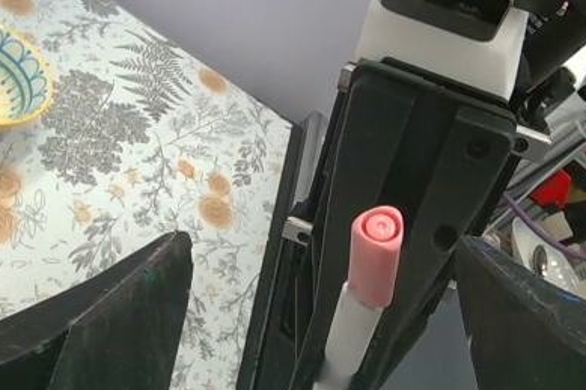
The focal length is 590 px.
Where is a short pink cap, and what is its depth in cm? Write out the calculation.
Pixel: (377, 229)
Edges: (349, 255), (397, 258)
Size in pixels = √((397 - 349)² + (258 - 255)²) = 48 px
True size ≈ 1.2 cm
Depth = focal length × true size / size in pixels = 590 × 1.2 / 48 = 14.8 cm
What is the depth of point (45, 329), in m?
0.084
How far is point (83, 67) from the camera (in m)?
0.616
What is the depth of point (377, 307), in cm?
16.0
